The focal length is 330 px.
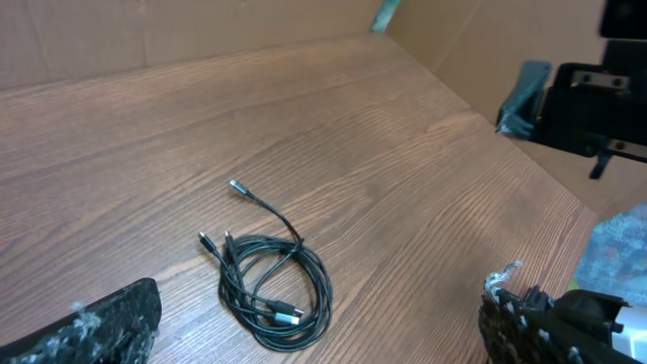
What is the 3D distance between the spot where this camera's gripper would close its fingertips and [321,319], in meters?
0.363

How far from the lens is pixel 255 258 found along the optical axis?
453 millimetres

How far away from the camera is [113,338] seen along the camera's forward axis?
0.076 m

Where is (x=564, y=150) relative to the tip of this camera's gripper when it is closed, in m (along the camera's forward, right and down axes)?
(0.176, 0.201, -0.061)

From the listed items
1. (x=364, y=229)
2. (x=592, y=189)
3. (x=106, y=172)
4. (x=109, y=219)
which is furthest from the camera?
(x=592, y=189)

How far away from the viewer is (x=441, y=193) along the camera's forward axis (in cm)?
67.3

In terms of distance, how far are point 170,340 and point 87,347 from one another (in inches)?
13.95

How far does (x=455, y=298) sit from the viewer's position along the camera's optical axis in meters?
0.531

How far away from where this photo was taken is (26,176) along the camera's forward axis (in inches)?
16.45

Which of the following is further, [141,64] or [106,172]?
[141,64]

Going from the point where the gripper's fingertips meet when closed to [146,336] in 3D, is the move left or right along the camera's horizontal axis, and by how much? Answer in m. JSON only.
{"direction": "left", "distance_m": 0.048}

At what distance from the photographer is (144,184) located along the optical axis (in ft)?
1.529

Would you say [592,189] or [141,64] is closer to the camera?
[141,64]

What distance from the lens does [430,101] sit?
0.885m

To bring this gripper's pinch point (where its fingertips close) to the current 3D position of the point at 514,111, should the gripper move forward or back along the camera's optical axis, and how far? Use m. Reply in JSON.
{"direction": "forward", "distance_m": 0.151}

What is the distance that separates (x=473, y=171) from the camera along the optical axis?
0.759m

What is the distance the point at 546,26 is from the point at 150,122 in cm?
87.9

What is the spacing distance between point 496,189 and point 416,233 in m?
0.293

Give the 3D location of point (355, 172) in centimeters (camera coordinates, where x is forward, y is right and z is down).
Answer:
(62.7, 5.8, -2.0)

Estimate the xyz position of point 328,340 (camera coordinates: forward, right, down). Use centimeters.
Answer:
(42.5, 0.4, 20.4)

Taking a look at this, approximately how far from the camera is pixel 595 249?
2.893 ft

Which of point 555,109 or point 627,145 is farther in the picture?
point 555,109

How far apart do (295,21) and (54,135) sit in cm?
54.6

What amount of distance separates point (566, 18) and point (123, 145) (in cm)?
93.6

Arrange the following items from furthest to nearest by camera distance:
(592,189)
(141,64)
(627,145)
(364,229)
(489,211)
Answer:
1. (592,189)
2. (489,211)
3. (141,64)
4. (364,229)
5. (627,145)

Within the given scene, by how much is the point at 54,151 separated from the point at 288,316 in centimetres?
39.3

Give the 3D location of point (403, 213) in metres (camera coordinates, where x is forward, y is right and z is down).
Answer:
(0.604, 0.145, 0.057)
